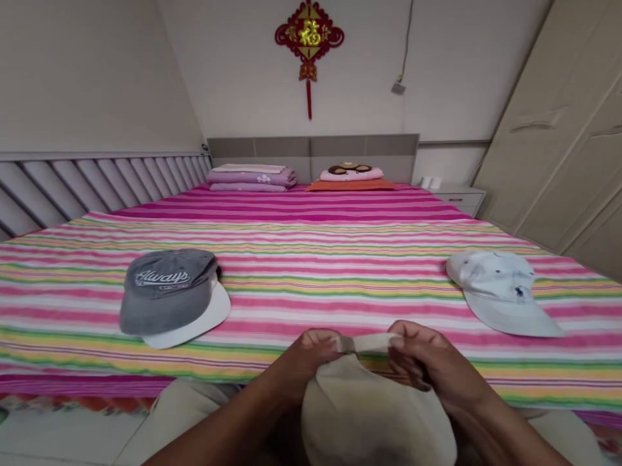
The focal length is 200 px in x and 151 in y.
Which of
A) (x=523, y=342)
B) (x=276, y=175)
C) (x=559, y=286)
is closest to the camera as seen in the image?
(x=523, y=342)

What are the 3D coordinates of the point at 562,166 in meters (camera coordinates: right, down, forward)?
(1.643, -0.575, 1.255)

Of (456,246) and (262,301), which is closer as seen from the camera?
(262,301)

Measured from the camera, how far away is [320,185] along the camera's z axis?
67.01 inches

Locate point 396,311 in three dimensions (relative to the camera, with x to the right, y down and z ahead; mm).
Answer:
(191, 234, 442)

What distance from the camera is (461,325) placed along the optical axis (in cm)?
41.0

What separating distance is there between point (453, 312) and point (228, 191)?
74.54 inches

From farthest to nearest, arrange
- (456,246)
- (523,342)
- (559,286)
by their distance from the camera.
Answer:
(456,246)
(559,286)
(523,342)

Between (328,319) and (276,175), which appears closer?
(328,319)

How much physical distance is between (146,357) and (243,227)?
2.112 ft

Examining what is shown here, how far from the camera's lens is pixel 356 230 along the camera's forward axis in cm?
87.1

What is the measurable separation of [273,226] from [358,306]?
24.18 inches

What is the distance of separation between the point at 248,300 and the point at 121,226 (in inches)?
37.73

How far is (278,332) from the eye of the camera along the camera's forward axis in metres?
0.413

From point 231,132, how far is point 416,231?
6.943 feet

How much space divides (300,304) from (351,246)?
34.7 cm

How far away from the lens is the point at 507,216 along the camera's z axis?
1.709m

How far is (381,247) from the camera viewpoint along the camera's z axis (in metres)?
0.708

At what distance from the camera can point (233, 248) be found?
752 mm

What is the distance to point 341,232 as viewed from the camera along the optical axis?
2.799ft

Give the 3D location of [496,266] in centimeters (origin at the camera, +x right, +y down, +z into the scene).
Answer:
(41.8, 9.9, 43.6)

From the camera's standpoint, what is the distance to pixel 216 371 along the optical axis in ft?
1.242

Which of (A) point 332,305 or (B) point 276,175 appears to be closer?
(A) point 332,305
